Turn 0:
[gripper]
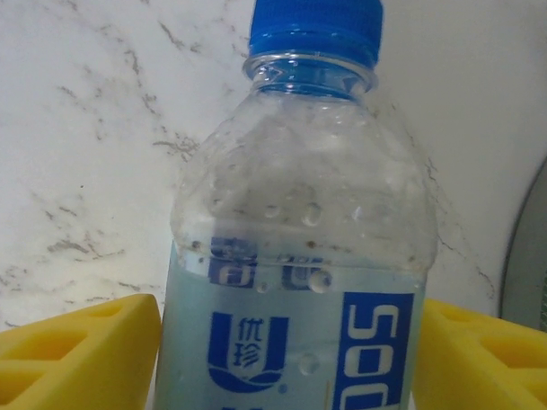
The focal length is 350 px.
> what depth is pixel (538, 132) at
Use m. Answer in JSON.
{"answer_m": 0.154}
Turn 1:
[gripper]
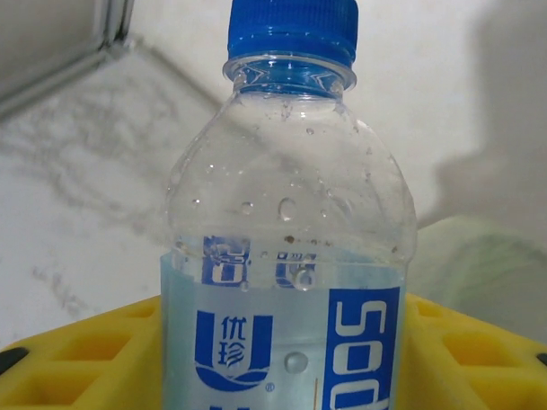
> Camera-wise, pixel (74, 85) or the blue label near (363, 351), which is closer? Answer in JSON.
{"answer": "blue label near (363, 351)"}
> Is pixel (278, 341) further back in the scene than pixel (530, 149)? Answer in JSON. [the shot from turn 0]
{"answer": false}
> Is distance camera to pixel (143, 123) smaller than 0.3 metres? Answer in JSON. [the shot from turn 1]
{"answer": false}
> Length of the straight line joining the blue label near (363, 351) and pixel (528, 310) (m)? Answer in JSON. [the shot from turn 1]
{"answer_m": 0.329}
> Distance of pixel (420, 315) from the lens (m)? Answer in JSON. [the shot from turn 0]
{"answer_m": 0.073}
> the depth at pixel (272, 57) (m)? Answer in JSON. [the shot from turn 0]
{"answer_m": 0.079}
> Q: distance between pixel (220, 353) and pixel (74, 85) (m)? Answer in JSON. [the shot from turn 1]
{"answer_m": 0.512}
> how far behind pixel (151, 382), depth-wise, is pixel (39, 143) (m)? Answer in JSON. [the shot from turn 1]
{"answer_m": 0.339}
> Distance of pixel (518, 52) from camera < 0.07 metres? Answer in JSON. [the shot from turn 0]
{"answer": false}
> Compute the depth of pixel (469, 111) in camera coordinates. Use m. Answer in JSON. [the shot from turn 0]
{"answer_m": 0.141}
